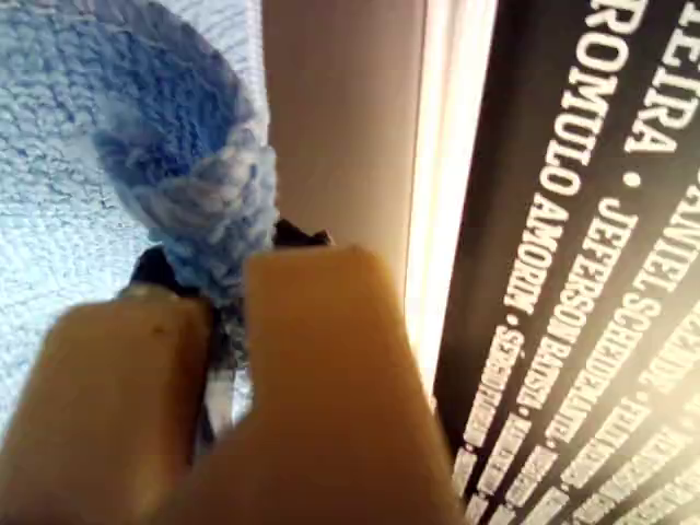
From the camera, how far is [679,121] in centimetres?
33.1

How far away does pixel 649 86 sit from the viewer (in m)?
0.33

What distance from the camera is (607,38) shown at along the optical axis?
319 millimetres

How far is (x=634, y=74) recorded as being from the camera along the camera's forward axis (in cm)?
32.5

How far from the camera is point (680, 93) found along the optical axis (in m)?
0.32
